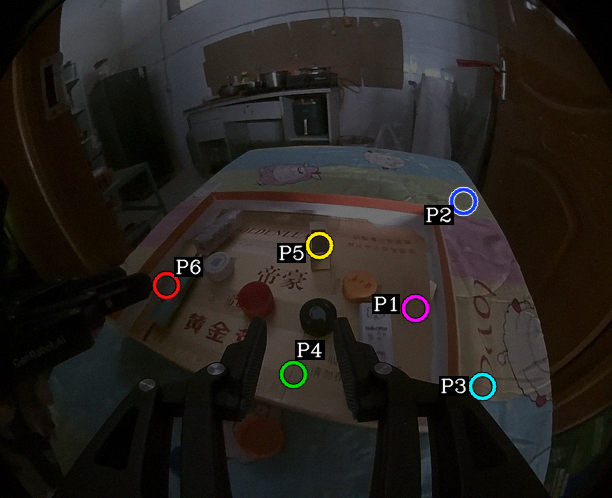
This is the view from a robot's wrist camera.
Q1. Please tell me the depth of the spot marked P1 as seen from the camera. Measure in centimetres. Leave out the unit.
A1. 18.2

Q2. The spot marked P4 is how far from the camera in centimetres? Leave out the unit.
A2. 15.9

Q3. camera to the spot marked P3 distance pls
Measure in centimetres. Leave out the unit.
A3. 12.4

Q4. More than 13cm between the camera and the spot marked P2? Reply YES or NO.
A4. YES

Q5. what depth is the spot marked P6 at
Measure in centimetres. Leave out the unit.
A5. 21.8

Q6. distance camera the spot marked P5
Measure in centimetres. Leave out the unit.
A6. 21.9

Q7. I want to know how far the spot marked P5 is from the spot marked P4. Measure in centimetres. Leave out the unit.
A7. 11.7

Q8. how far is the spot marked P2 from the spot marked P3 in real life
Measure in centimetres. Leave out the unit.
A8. 29.5

